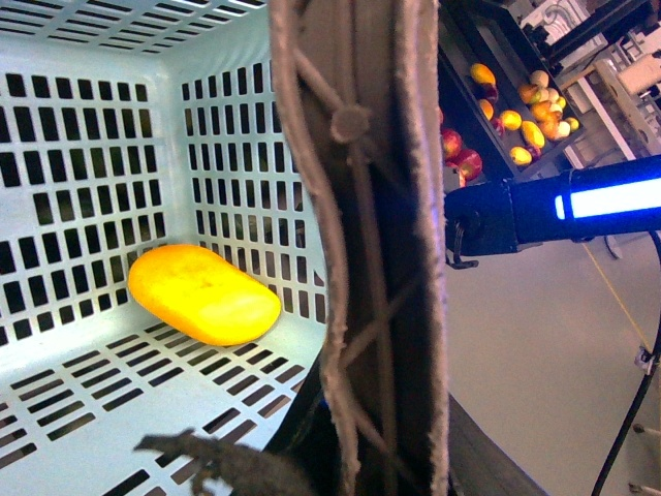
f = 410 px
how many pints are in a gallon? there are 8 pints in a gallon.
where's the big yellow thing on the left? in the white slotted basket
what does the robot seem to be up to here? it seems to be moving produce between containers.
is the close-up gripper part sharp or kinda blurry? kinda blurry
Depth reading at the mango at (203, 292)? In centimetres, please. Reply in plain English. The mango at (203, 292) appears at a camera distance of 29.5 centimetres.
